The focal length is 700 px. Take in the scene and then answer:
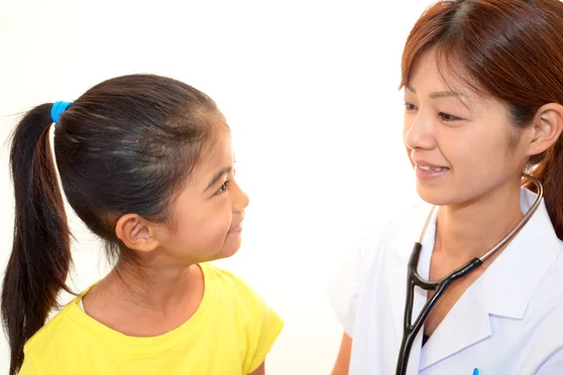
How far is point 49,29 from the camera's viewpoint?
1.70m

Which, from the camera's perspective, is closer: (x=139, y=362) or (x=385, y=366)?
(x=139, y=362)

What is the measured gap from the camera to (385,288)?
1.24m

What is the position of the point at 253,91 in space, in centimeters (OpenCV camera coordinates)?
(-7, -23, 169)

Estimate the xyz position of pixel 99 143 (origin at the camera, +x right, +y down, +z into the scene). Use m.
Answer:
(-0.24, -0.06, 0.92)

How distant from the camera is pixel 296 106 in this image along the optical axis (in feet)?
5.55

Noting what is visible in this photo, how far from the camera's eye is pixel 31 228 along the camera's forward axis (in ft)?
3.32

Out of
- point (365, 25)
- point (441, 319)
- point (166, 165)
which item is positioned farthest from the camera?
point (365, 25)

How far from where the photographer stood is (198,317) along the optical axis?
1068mm

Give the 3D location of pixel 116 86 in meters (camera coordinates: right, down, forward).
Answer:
(-0.22, -0.14, 0.95)

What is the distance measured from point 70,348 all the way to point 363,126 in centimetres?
94

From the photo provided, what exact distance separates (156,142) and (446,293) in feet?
1.85

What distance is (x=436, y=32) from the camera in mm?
1038

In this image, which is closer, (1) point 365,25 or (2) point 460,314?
(2) point 460,314

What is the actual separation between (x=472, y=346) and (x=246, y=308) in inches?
14.0

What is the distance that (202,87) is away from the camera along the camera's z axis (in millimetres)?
1685

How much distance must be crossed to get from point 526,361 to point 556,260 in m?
0.16

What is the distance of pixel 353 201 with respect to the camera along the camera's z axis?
5.66 ft

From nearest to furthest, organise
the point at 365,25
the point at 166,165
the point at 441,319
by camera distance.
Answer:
1. the point at 166,165
2. the point at 441,319
3. the point at 365,25

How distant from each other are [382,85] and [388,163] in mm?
191

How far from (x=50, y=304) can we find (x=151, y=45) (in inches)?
31.7

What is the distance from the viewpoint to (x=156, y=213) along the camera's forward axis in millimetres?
971

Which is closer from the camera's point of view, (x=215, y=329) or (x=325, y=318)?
(x=215, y=329)
